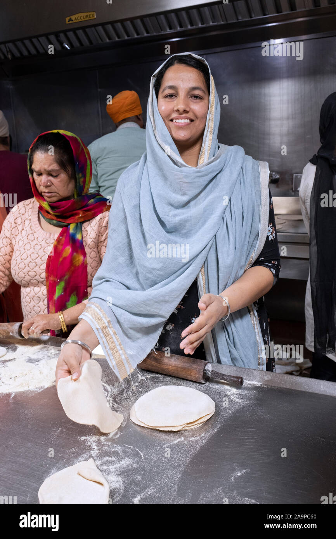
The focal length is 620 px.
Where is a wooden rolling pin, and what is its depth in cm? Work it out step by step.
Location: (186, 368)
Endpoints: (144, 359), (242, 380)
Apparent span = √((242 - 144)² + (380 - 359)²) = 100 px
Actual span ≈ 26.7 cm
Distance from the camera = focal length × actual span / apparent span = 620 × 26.7 / 100 = 165.5 cm
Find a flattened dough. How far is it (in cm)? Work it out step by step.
Location: (170, 428)
Endpoints: (129, 417), (208, 418)
Apparent span = √((208 - 129)² + (418 - 417)²) = 79 px
Actual span ≈ 18.5 cm
Distance from the camera = focal length × actual span / apparent span = 620 × 18.5 / 79 = 145.2 cm
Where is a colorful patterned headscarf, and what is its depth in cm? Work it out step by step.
Location: (70, 233)
Endpoints: (54, 333), (75, 135)
Apparent span = √((75 - 54)² + (333 - 135)²) = 199 px
Actual span ≈ 68.6 cm
Distance from the camera = focal length × actual span / apparent span = 620 × 68.6 / 199 = 213.7 cm
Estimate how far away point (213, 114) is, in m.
1.69
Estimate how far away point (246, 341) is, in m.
1.74
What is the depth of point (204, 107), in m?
1.69
